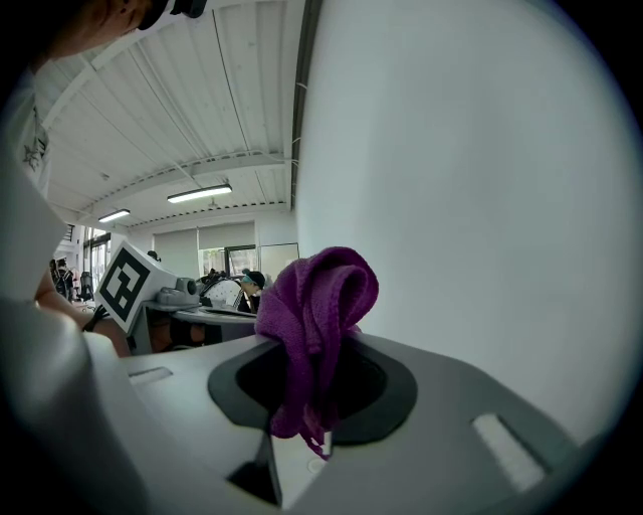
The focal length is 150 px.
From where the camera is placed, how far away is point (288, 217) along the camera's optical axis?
12.554ft

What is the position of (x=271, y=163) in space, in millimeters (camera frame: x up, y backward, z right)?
(1319, -1933, -717)

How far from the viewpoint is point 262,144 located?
1.706 m

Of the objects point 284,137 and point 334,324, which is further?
point 284,137

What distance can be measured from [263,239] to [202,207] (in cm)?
182.1

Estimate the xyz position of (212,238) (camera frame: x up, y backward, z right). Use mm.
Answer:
(452, -3659, -3015)

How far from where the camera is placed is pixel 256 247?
3.679 metres

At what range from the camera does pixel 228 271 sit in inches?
148.23

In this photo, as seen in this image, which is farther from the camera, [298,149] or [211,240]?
[211,240]

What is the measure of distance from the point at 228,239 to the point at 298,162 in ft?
9.921

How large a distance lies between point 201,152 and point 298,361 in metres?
2.608

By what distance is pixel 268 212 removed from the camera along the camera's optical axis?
3.759 m

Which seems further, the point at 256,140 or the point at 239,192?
the point at 239,192

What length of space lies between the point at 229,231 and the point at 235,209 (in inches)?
24.81

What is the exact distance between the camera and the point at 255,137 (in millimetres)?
1552

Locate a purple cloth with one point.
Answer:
(323, 293)

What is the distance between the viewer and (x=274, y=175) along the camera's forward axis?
8.221ft

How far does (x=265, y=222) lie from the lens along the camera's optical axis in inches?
147.81
